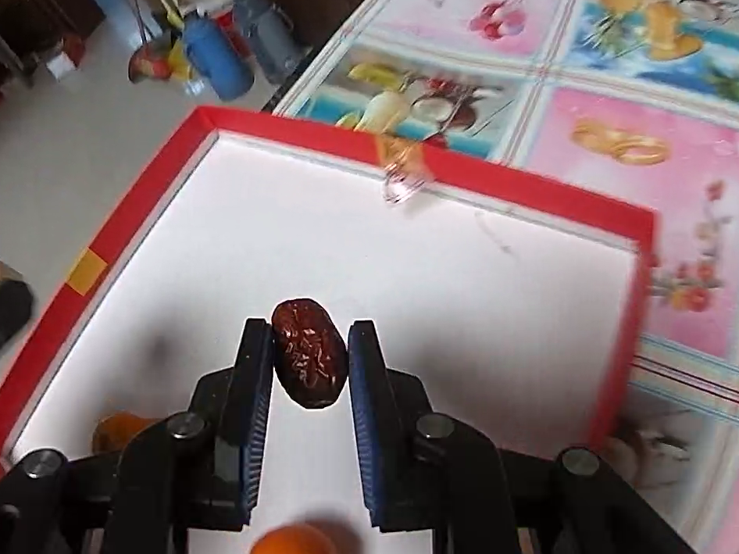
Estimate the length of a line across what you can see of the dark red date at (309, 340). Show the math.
True size ≈ 2.7 cm
Edge pixels: (305, 298), (316, 409)
Size in the image = √((316 − 305)² + (409 − 298)²) = 112 px
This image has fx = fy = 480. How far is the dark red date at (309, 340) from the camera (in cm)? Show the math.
Depth = focal length × true size / size in the image = 480 × 2.7 / 112 = 11.6 cm
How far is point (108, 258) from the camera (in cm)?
25.4
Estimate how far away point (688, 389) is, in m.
0.128
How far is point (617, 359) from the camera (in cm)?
13.9
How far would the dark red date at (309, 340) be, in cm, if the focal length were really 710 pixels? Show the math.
Depth = focal length × true size / size in the image = 710 × 2.7 / 112 = 17.1 cm
